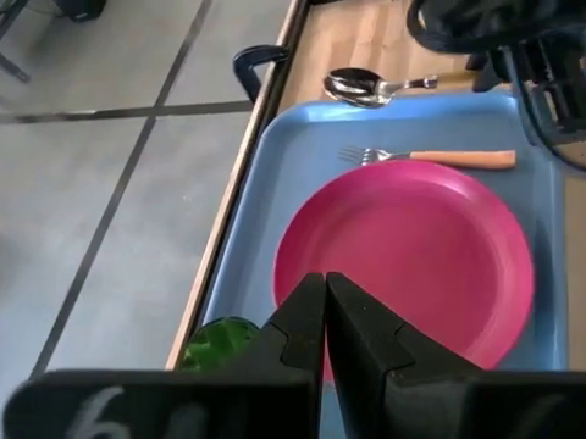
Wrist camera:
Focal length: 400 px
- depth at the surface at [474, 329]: 36.3 cm
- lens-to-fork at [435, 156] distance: 45.9 cm
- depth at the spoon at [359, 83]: 33.1 cm
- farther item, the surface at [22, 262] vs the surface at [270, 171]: the surface at [22, 262]
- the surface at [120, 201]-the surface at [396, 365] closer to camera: the surface at [396, 365]
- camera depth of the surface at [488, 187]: 43.1 cm
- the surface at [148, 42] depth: 263.4 cm
